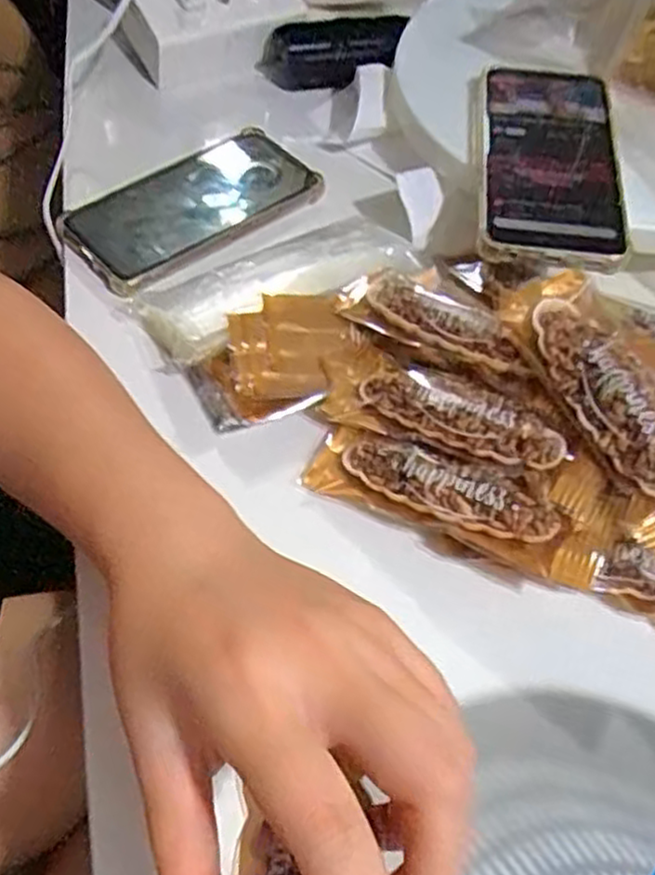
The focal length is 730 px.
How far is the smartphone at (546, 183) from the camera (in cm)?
44.3
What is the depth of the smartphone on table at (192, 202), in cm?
47.3
